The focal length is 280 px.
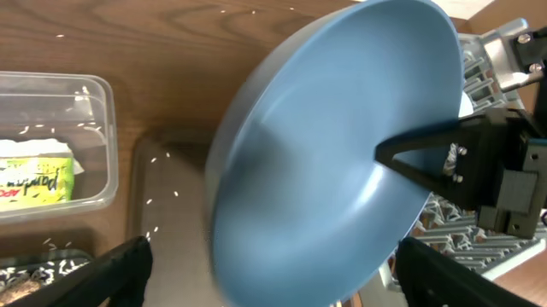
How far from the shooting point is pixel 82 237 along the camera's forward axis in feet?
1.023

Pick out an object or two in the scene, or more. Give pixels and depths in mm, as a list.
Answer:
- plate [333,153]: 228 mm
- yellow-green wrapper [34,180]: 282 mm

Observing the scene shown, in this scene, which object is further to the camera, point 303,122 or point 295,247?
point 295,247

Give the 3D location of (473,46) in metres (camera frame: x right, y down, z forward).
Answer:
(0.467, -0.255, 0.649)

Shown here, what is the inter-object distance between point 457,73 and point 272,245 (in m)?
0.179

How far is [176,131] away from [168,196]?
0.092m

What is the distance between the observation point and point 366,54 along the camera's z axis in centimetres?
18.1

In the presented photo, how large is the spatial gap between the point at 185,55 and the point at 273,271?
0.365 meters

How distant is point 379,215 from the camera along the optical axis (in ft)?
0.798

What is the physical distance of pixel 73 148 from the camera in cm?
33.4

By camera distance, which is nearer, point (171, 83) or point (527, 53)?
point (527, 53)

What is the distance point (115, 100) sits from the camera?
37.4 centimetres

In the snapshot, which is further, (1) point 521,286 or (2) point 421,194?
(1) point 521,286

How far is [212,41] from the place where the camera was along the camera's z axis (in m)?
0.463

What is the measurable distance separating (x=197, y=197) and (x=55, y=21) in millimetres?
310

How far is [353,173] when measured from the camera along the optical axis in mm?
242

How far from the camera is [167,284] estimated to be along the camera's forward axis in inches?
12.92

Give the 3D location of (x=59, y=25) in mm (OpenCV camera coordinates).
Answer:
(-296, -177, 376)
